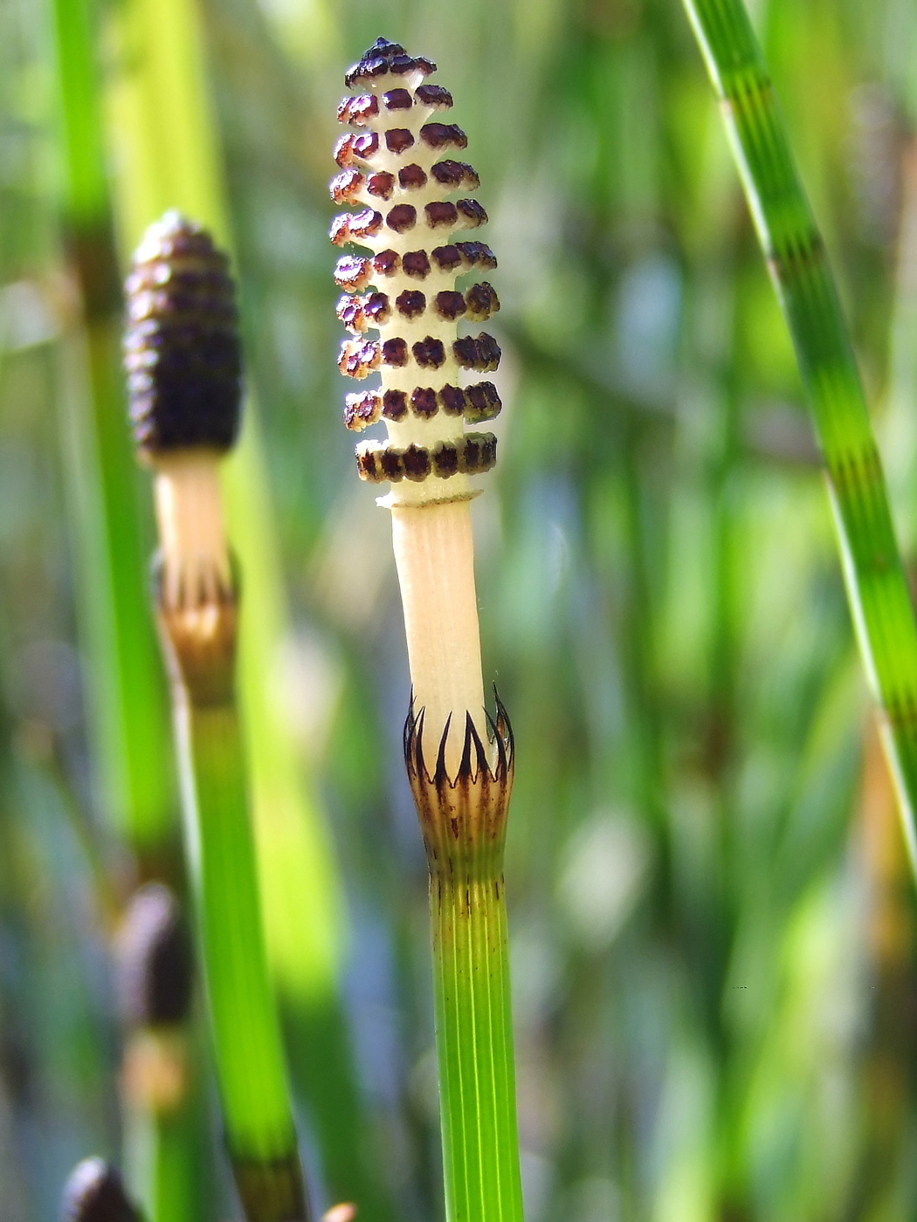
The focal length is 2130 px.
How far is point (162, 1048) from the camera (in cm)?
18.4
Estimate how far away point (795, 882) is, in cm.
22.4
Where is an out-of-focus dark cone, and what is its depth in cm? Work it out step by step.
Location: (153, 961)
Endpoints: (153, 882), (155, 1026)
Apparent size = sqrt((155 - 153)**2 + (1026 - 882)**2) = 144 px
True size ~ 1.2 cm
Depth = focal length * true size / apparent size = 2130 * 1.2 / 144 = 17.8 cm
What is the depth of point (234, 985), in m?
0.150
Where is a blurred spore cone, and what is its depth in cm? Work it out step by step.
Location: (181, 341)
Endpoints: (174, 211), (186, 449)
Apparent size = sqrt((186 - 174)**2 + (449 - 211)**2) = 238 px
True size ~ 1.7 cm
Depth = focal length * true size / apparent size = 2130 * 1.7 / 238 = 15.2 cm
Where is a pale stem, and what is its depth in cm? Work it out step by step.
Location: (440, 620)
Endpoints: (430, 504), (455, 772)
Apparent size = sqrt((455 - 430)**2 + (772 - 504)**2) = 269 px
True size ~ 1.6 cm
Depth = focal length * true size / apparent size = 2130 * 1.6 / 269 = 12.7 cm
